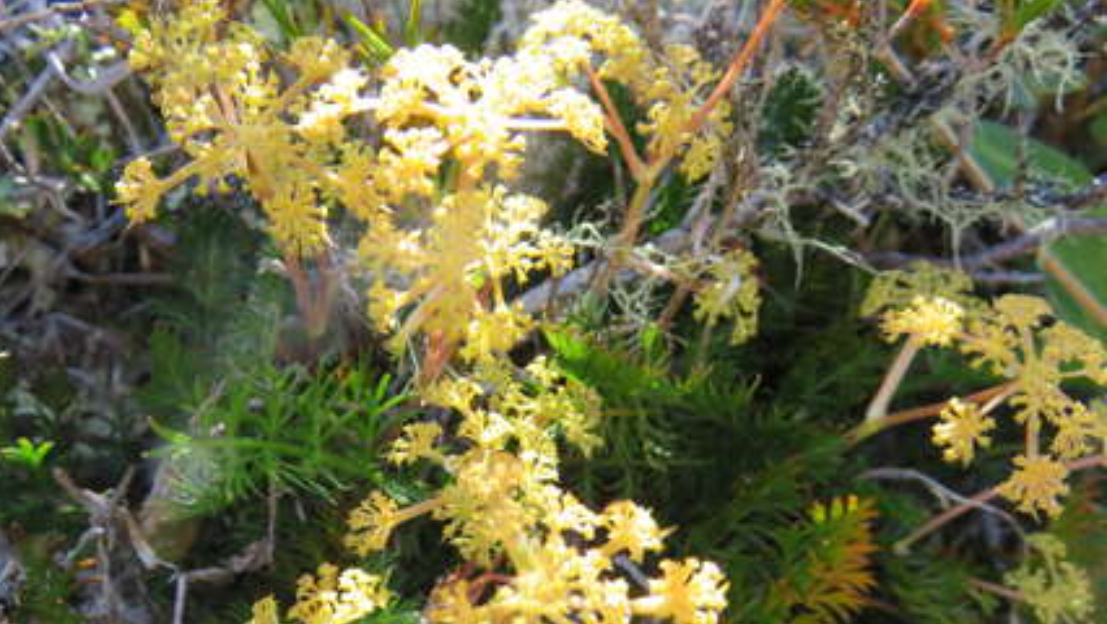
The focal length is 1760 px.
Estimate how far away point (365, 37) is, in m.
0.29
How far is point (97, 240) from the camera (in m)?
0.36
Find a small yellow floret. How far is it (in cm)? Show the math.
Position in the image: (923, 321)
Edge pixels: (882, 326), (962, 318)
Apparent size = √((962 − 882)² + (326 − 318)²) = 80 px
Physical size ≈ 1.4 cm
Distance = focal length × physical size / apparent size = 1760 × 1.4 / 80 = 30.8 cm
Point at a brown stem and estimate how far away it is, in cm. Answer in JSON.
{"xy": [752, 42], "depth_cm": 27.2}
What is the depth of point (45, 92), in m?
0.36
